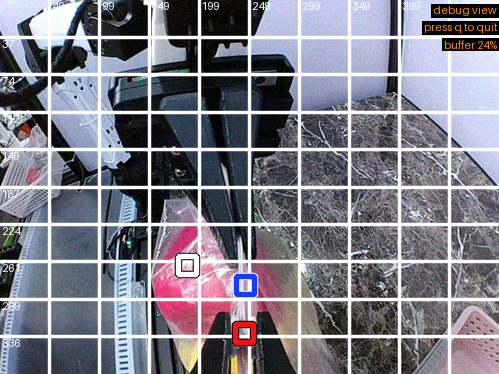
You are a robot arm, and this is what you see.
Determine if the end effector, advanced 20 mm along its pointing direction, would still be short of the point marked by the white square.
yes
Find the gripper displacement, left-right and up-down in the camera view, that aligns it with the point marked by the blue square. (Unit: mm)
right: 1 mm, up: 7 mm
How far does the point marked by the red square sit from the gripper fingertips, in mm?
8 mm
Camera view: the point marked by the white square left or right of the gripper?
left
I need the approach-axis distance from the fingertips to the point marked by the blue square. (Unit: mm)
14 mm
